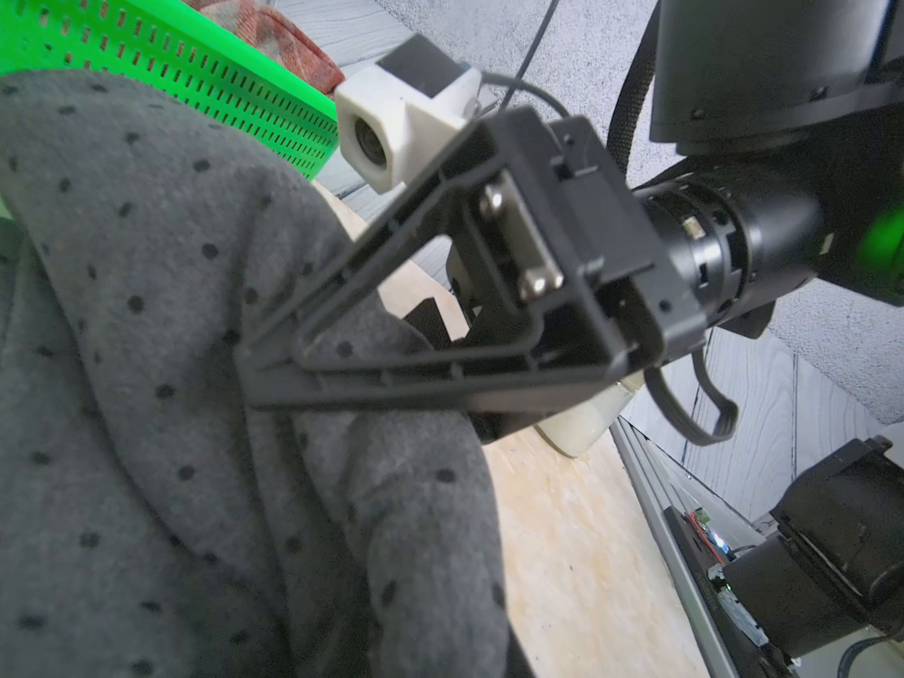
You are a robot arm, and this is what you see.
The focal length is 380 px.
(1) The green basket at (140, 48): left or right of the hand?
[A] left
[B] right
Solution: [A] left
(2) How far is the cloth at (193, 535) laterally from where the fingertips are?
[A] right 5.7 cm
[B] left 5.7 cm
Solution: [B] left 5.7 cm
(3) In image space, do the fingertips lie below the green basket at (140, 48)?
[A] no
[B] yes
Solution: [B] yes
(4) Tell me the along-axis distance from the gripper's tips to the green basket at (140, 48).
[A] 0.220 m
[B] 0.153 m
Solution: [B] 0.153 m
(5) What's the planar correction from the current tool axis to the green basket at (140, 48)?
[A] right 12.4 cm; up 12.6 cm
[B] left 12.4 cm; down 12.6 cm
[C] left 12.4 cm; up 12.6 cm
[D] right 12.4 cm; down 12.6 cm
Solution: [C] left 12.4 cm; up 12.6 cm
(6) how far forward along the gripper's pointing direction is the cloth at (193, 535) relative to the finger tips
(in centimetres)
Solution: 0.6 cm
